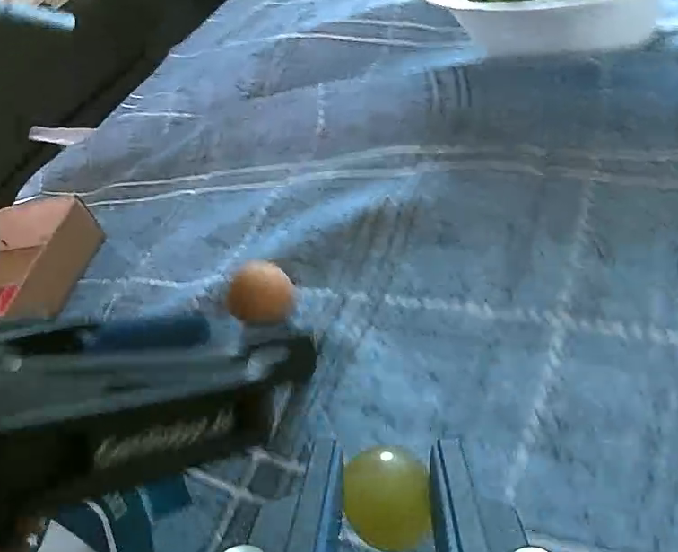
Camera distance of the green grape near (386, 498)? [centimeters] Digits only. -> 11.6
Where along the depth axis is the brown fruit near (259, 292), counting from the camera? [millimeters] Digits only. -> 207
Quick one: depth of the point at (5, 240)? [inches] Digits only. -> 15.3
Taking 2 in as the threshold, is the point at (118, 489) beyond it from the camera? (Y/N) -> Y
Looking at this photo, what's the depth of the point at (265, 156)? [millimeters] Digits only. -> 318
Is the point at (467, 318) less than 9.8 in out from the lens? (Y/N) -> Y
